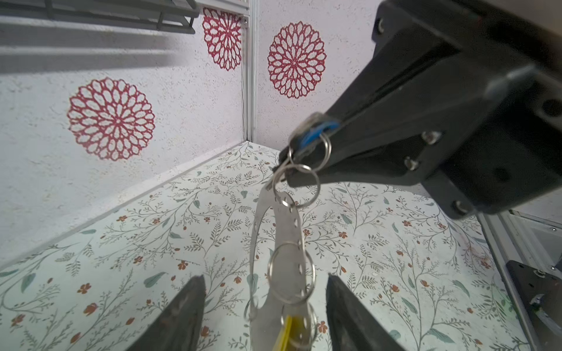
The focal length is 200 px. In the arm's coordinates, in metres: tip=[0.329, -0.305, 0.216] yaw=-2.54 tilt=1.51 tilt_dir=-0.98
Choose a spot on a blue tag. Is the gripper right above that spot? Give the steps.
Blue tag: at (316, 134)
Spot straight below the gripper: below the image
Error right in the image ≈ 0.023 m
Error up in the image ≈ 0.029 m
Image right, in the arm's axes = (cos(yaw), sin(yaw)) = (cos(-2.54), sin(-2.54)) = (-0.824, -0.566)
Image up, in the arm's axes = (-sin(yaw), cos(yaw)) = (0.566, -0.824)
Move = error right × image right + error up × image up = 0.023 × (-0.824, -0.566) + 0.029 × (0.566, -0.824) = (-0.003, -0.037) m
Target = tip + move = (0.329, -0.305) + (-0.003, -0.037) = (0.326, -0.342) m
Length of the move = √((-0.003)² + (-0.037)²) = 0.037 m
Lined up (within 0.02 m)? 0.037 ≥ 0.02, so no
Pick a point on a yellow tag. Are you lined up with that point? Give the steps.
Yellow tag: at (284, 331)
Spot straight below the gripper: below the image
Error right in the image ≈ 0.011 m
Error up in the image ≈ -0.012 m, after correcting for the viewing angle (in raw pixels, the point is above the landing spot)
Image right, in the arm's axes = (cos(yaw), sin(yaw)) = (cos(-2.54), sin(-2.54)) = (-0.824, -0.566)
Image up, in the arm's axes = (-sin(yaw), cos(yaw)) = (0.566, -0.824)
Move = error right × image right + error up × image up = 0.011 × (-0.824, -0.566) + (-0.012) × (0.566, -0.824) = (-0.016, 0.004) m
Target = tip + move = (0.329, -0.305) + (-0.016, 0.004) = (0.313, -0.301) m
Length of the move = √((-0.016)² + 0.004²) = 0.016 m
Lined up (within 0.02 m)? 0.016 < 0.02, so yes
